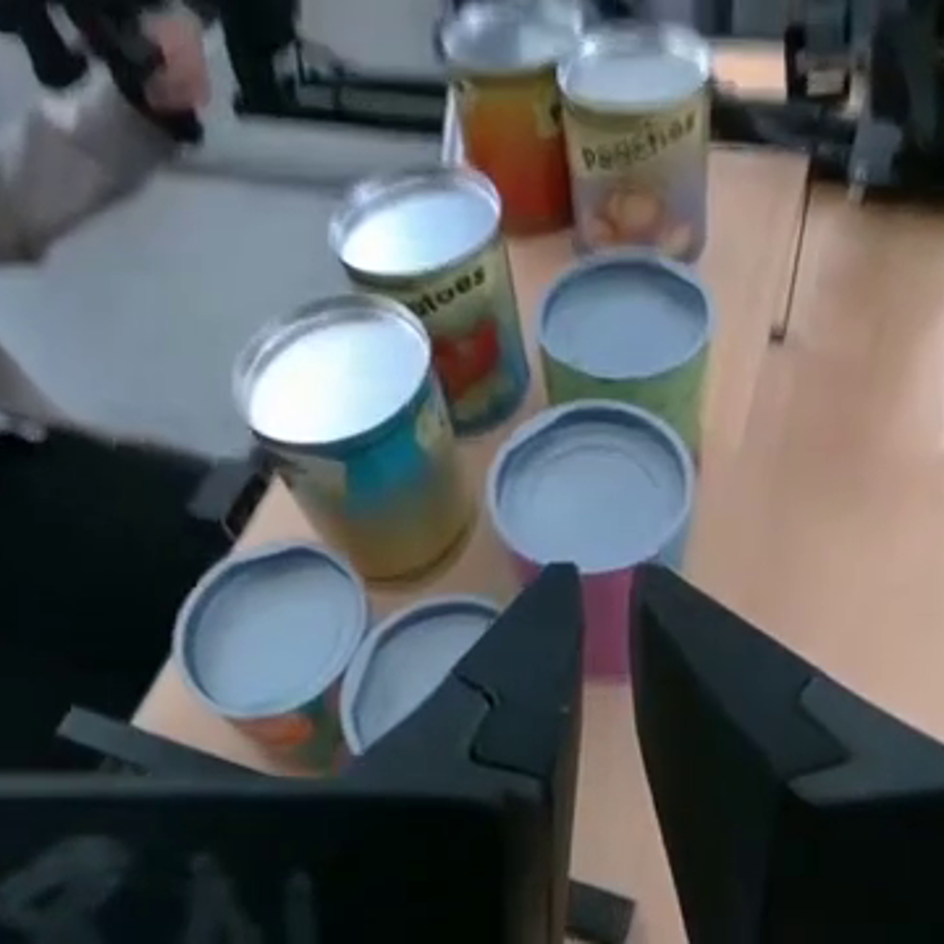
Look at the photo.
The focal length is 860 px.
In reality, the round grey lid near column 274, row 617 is 60 mm wide.
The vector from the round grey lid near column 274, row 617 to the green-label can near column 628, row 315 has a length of 160 mm.
